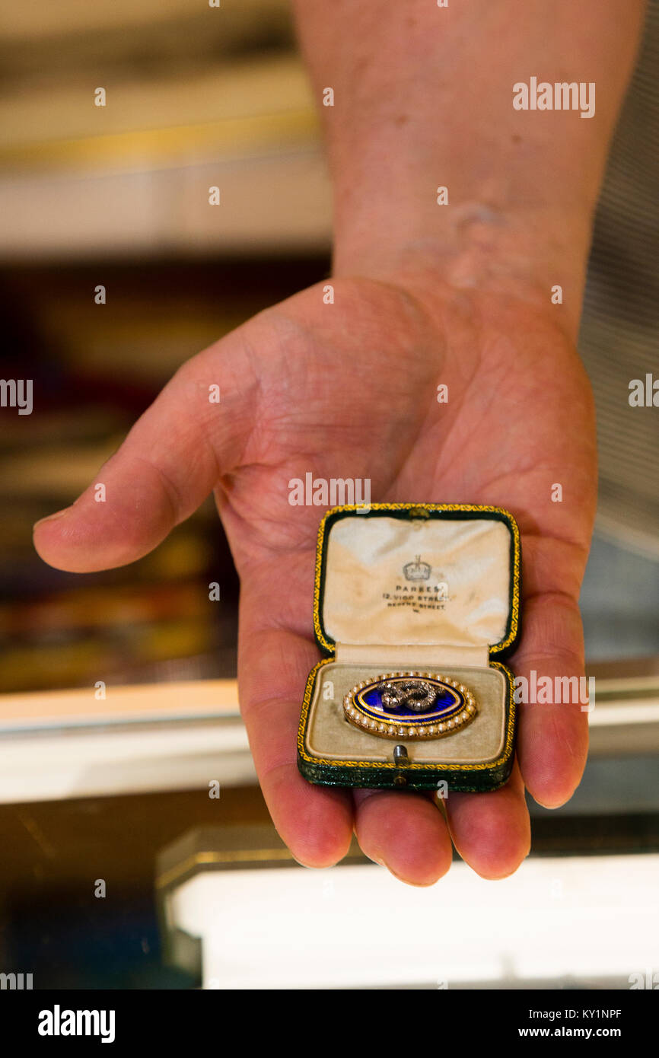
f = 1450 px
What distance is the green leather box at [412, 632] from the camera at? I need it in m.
0.381 meters
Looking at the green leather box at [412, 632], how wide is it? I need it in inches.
2.0 inches
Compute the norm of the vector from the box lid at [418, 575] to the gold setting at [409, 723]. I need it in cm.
6.3 centimeters
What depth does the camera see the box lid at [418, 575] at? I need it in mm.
393 millimeters
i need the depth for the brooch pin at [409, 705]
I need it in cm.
34.4 centimeters
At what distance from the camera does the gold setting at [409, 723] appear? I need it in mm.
339 millimeters
